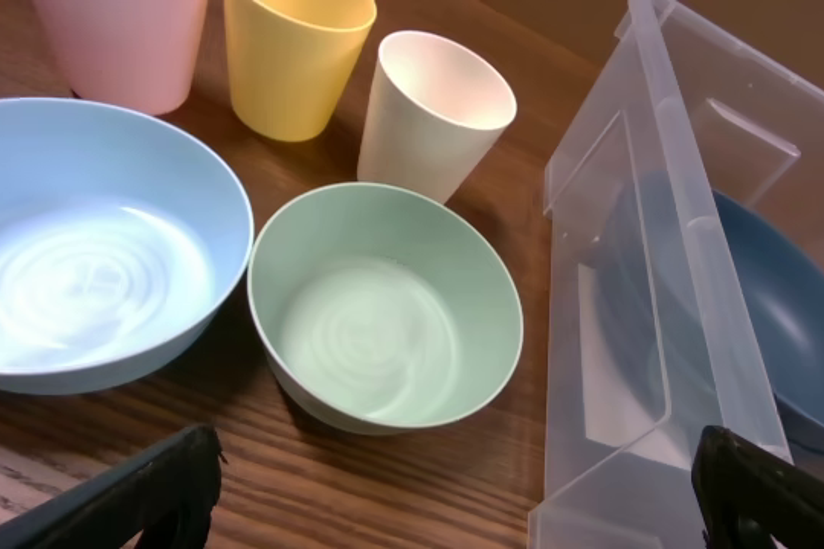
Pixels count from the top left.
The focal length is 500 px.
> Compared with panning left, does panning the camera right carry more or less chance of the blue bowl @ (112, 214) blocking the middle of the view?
less
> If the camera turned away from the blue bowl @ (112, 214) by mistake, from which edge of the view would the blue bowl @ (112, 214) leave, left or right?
left
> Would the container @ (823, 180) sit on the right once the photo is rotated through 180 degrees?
no
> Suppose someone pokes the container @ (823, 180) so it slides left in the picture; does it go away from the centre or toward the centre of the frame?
toward the centre
